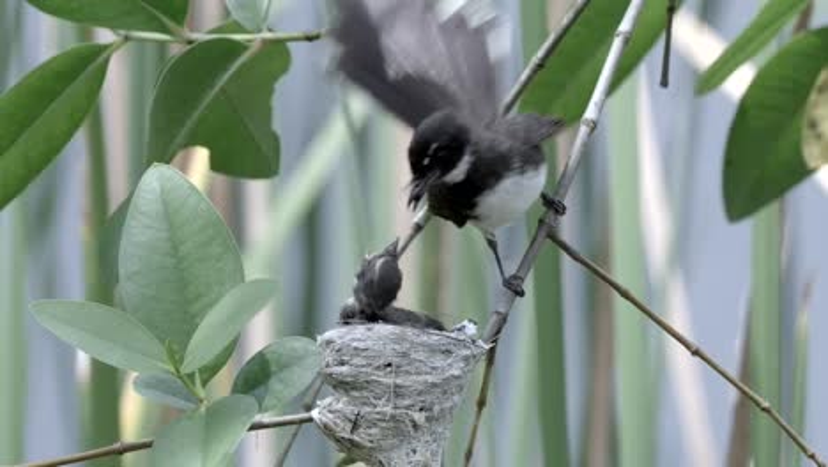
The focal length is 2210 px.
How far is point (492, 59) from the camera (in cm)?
108.9
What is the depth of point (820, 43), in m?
1.078
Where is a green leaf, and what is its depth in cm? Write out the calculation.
Location: (174, 257)
Edge pixels: (168, 167), (181, 352)
Span in pixels = sqrt((181 - 168)^2 + (352 - 167)^2) = 185 px
Actual span ≈ 7.0 cm
Depth = focal length * actual span / span in pixels = 2210 * 7.0 / 185 = 83.6 cm
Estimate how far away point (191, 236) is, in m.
0.833
